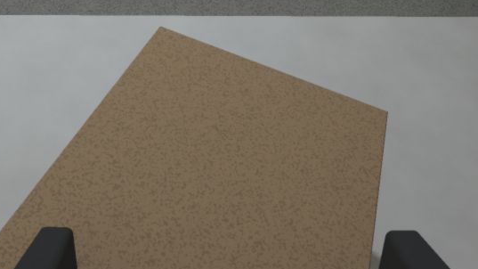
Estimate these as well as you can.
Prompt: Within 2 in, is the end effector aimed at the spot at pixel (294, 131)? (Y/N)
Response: Y.

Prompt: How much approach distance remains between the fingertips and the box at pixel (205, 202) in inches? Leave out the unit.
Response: 1.3

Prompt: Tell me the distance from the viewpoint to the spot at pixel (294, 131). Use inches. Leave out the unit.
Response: 7.7

